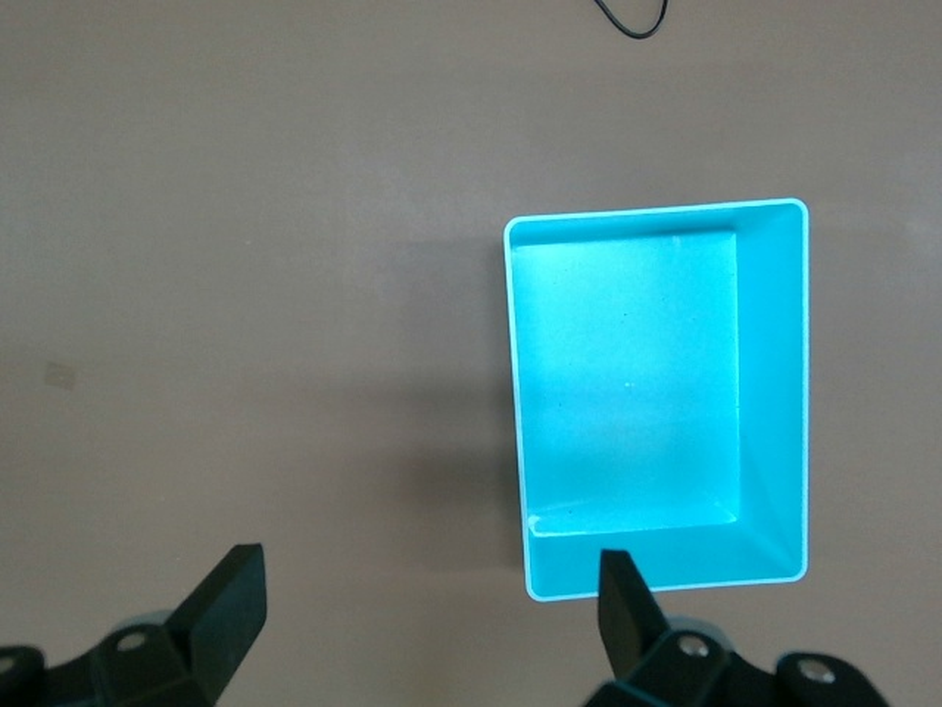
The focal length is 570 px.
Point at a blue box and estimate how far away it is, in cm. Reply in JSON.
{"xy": [658, 320], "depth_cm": 55.1}
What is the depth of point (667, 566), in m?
0.511
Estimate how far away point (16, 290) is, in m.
0.542
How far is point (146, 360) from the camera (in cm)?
55.1
